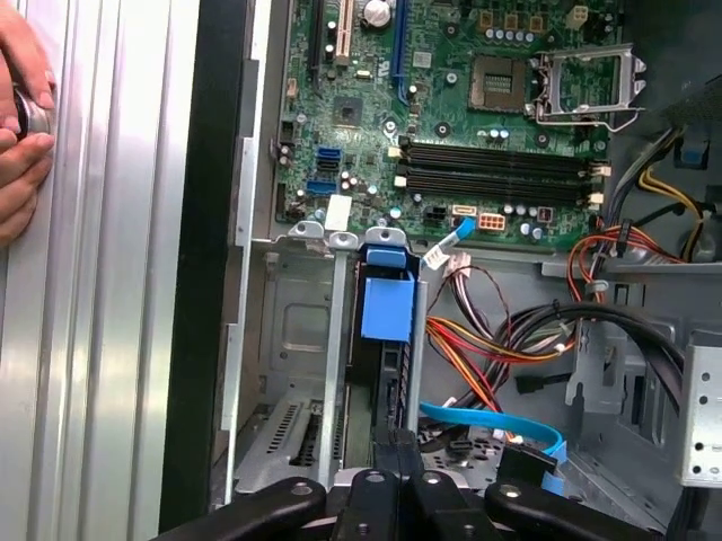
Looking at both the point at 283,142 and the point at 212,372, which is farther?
the point at 283,142

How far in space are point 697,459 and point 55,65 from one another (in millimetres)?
481

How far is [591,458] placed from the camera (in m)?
0.318

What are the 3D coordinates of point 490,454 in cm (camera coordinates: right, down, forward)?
(9.0, 12.4, 30.9)

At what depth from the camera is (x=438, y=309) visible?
0.342 meters

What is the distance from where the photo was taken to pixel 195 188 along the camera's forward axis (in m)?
0.175

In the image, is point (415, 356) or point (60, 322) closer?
point (415, 356)

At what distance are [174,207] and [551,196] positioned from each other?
0.286 m

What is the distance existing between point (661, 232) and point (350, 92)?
0.262 m

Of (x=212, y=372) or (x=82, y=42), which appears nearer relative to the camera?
(x=212, y=372)

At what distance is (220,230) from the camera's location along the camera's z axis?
6.92 inches

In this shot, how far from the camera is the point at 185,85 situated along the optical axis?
0.346m

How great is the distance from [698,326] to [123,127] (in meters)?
0.407

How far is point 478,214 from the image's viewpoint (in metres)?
0.328

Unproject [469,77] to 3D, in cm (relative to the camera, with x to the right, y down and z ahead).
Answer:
(8.1, -14.8, 32.9)

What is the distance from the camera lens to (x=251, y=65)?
0.179 metres

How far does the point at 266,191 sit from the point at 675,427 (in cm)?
28.4

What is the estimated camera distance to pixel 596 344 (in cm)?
29.1

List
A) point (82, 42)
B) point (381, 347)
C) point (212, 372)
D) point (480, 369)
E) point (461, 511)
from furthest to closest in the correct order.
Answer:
point (82, 42), point (480, 369), point (381, 347), point (212, 372), point (461, 511)

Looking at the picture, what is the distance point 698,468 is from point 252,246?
0.215 meters

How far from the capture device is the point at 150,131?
0.347 metres

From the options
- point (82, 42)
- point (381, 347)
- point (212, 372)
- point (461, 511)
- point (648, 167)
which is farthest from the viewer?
point (82, 42)

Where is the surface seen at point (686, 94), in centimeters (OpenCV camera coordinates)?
(19.5, -11.0, 26.5)
